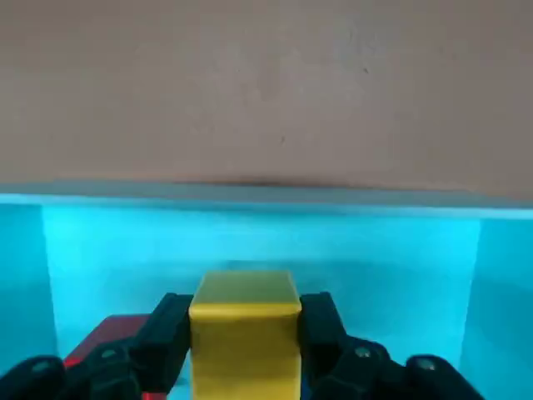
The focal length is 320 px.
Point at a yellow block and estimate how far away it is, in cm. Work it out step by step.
Pixel: (243, 312)
Opposite edges: (191, 335), (296, 335)
Span in the image = 296 - 191 = 105 px
True span ≈ 4.1 cm
Depth = focal length × true span / span in the image = 320 × 4.1 / 105 = 12.5 cm
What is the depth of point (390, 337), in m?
0.229
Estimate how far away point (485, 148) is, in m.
0.204
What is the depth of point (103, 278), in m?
0.228
